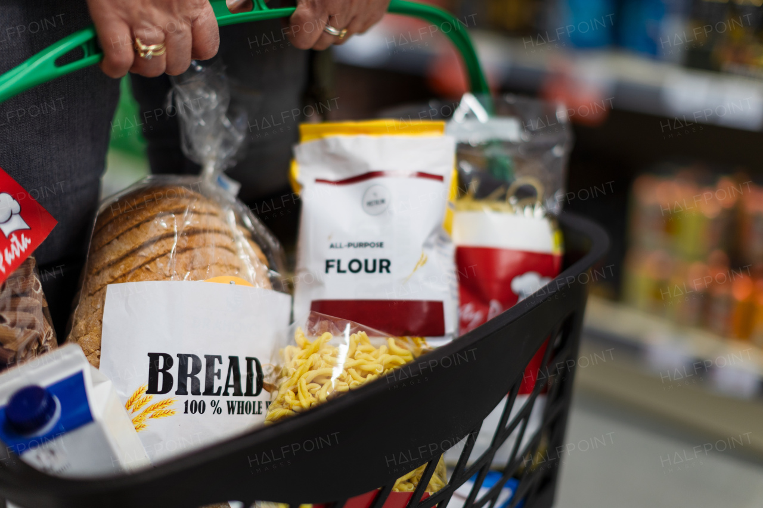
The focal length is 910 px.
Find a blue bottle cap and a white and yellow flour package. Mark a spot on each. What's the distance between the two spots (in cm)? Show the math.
Blue bottle cap: at (30, 410), depth ≈ 49.8 cm
White and yellow flour package: at (377, 227), depth ≈ 73.3 cm
Offset across the image ≈ 21.8 cm
Depth offset = 73.3 − 49.8 = 23.5 cm
Total distance = √(offset across the image² + depth offset²) = √(21.8² + 23.5²) = 32.1 cm
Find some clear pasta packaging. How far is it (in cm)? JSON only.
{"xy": [507, 220], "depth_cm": 79.4}
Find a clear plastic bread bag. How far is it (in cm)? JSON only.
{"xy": [179, 214], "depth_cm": 69.2}
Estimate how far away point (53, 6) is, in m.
0.624
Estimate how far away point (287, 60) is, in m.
0.800
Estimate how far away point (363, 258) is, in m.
0.728
